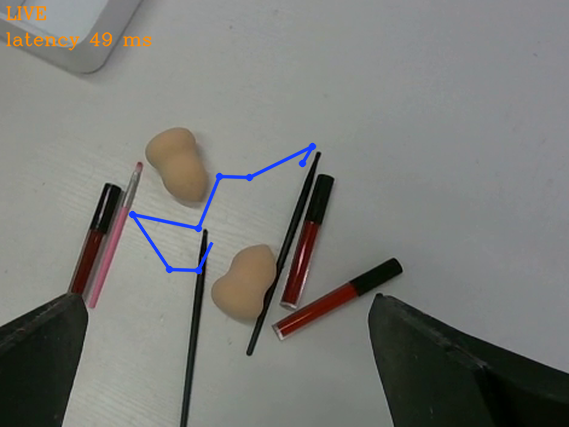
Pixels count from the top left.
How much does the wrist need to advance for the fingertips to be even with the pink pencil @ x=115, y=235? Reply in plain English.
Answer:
The pink pencil @ x=115, y=235: 0.157 meters.
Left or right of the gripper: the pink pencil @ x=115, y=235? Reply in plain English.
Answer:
Confirmed: left.
